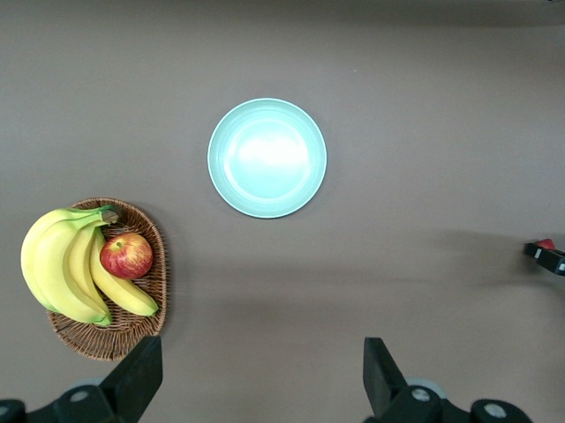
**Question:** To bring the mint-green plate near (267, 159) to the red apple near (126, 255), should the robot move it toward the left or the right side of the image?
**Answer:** left

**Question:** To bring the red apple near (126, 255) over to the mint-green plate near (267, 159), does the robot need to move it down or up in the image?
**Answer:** up

